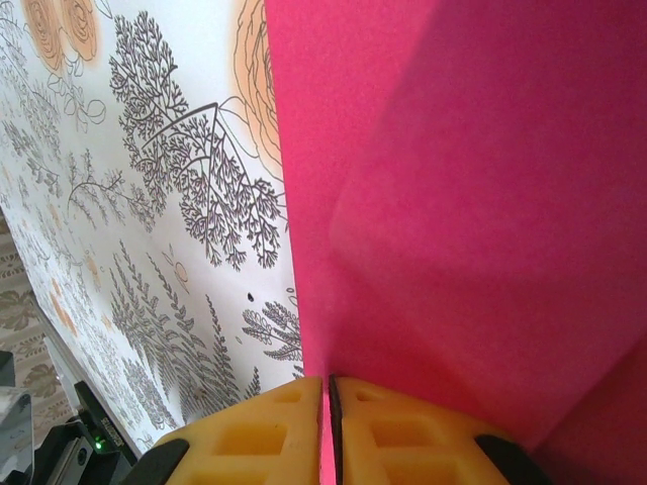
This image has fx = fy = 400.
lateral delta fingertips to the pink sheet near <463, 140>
It's 17 mm right.

